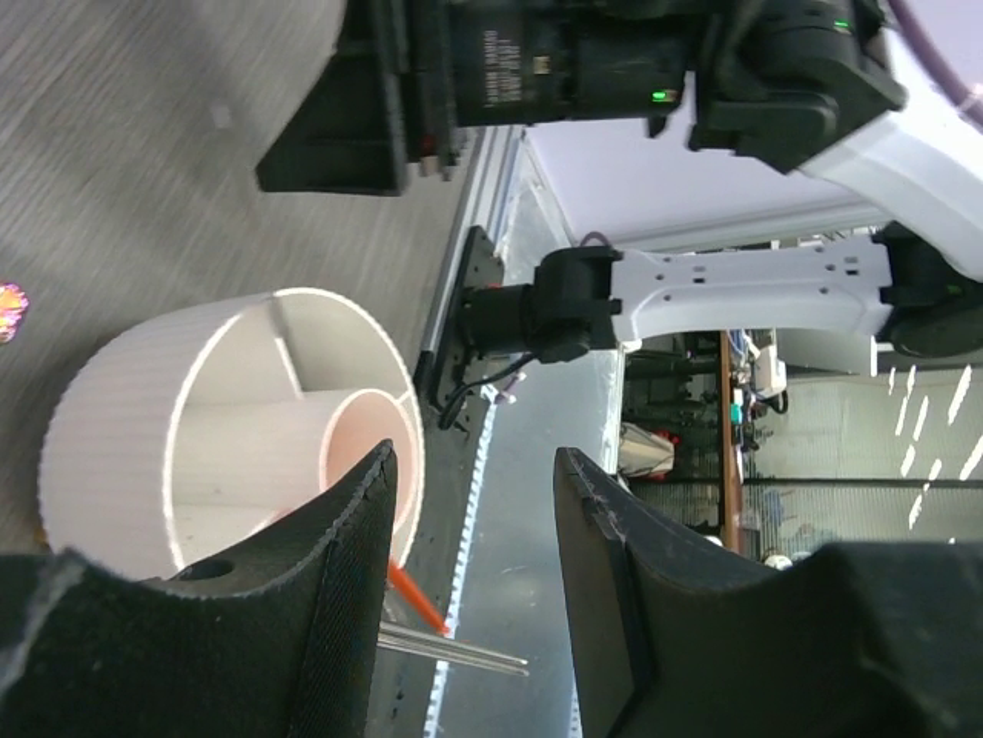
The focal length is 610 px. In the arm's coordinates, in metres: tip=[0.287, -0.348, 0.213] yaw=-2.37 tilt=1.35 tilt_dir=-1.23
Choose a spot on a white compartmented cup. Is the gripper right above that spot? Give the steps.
White compartmented cup: at (226, 411)
Going straight down, the gripper lands at: (39, 468)
Error right in the image ≈ 0.036 m
Error up in the image ≈ 0.024 m
Image right, in the arm's axes = (cos(yaw), sin(yaw)) = (cos(-2.37), sin(-2.37)) = (-0.717, -0.697)
Image up, in the arm's axes = (-sin(yaw), cos(yaw)) = (0.697, -0.717)
Move = error right × image right + error up × image up = 0.036 × (-0.717, -0.697) + 0.024 × (0.697, -0.717) = (-0.009, -0.042) m
New position = tip + move = (0.287, -0.348) + (-0.009, -0.042) = (0.278, -0.390) m
Distance to move = √((-0.009)² + (-0.042)²) = 0.043 m
Lined up (within 0.02 m)? 0.043 ≥ 0.02, so no
